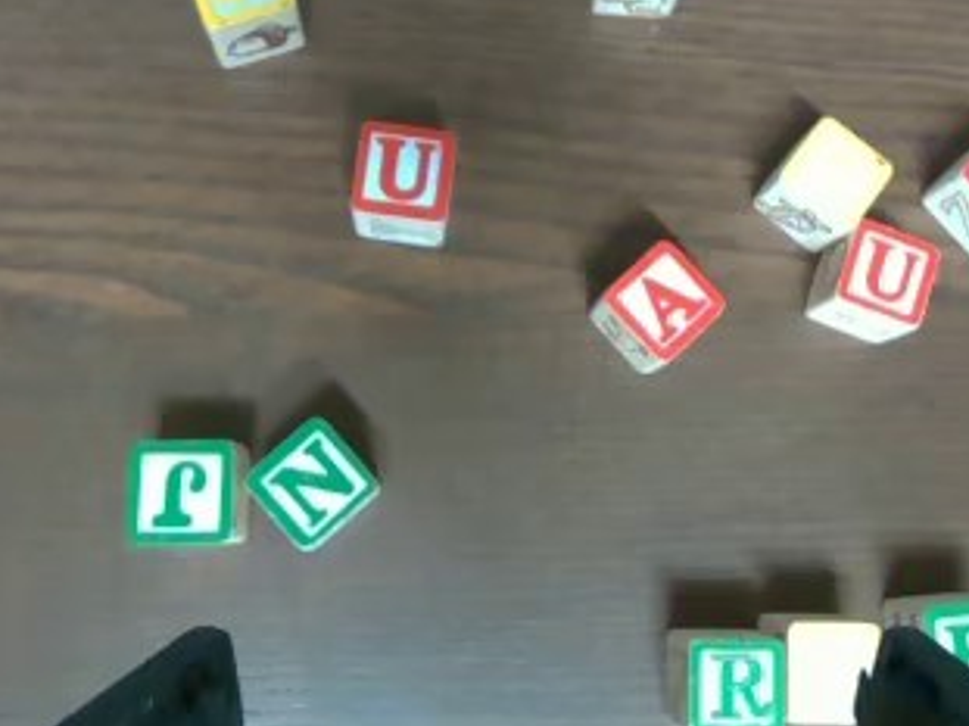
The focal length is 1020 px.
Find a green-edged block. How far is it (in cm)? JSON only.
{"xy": [310, 484], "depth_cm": 30.0}
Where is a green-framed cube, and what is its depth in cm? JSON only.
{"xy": [727, 665], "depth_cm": 30.5}
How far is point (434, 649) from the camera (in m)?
0.325
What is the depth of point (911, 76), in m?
0.384
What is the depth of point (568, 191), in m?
0.358
